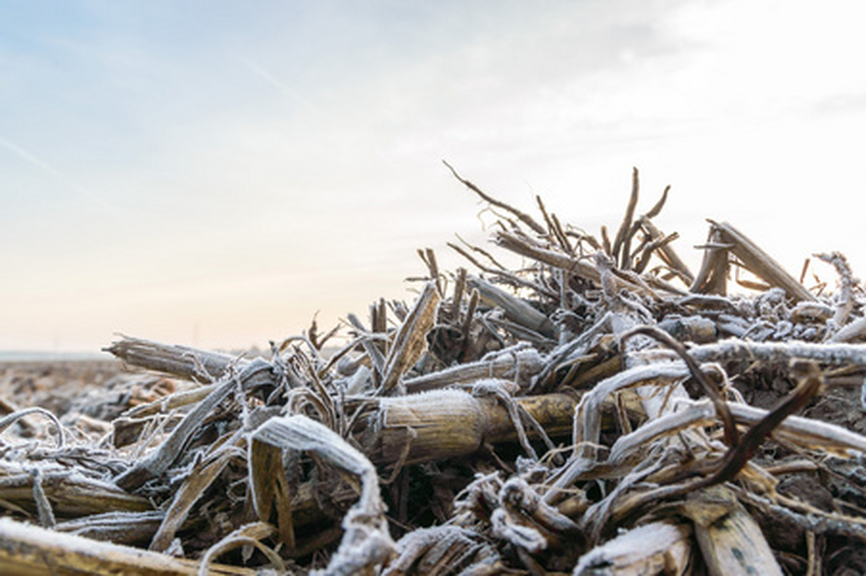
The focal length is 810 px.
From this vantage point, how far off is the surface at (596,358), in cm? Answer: 56.8
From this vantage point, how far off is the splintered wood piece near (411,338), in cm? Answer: 52.2
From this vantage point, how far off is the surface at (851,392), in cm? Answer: 53.1
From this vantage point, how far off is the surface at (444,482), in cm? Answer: 50.9
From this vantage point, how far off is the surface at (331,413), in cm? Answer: 48.2
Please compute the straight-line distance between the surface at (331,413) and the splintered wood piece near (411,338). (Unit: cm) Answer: 7.5
